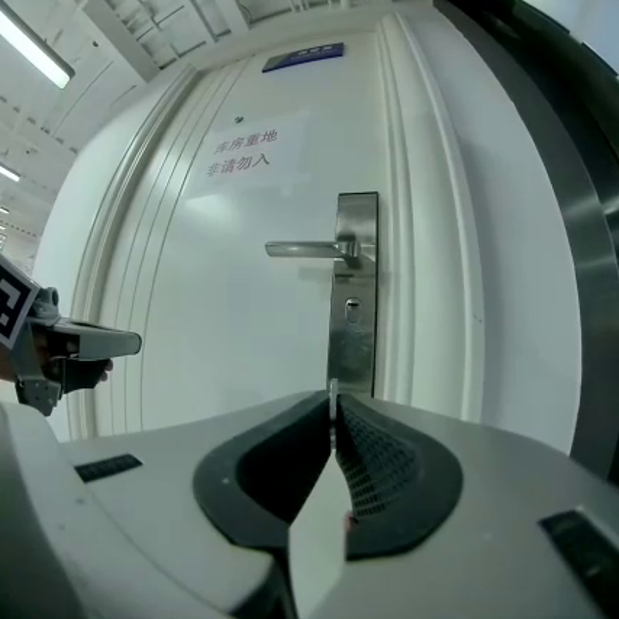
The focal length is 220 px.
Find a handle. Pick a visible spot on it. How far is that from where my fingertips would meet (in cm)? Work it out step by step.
Where the fingertips would meet: pixel (328, 389), depth ≈ 10.7 cm
Handle: pixel (345, 248), depth ≈ 28.7 cm
Ahead = object depth − fingertip depth = 28.7 − 10.7 = 18.0 cm
Right of the fingertips ≈ 1.2 cm
Down from the fingertips ≈ -10.4 cm
Distance = √(ahead² + right² + down²) = √(18.0² + 1.2² + (-10.4)²) = 20.8 cm
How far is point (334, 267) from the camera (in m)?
0.347
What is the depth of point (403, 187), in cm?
32.6
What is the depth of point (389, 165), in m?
0.349
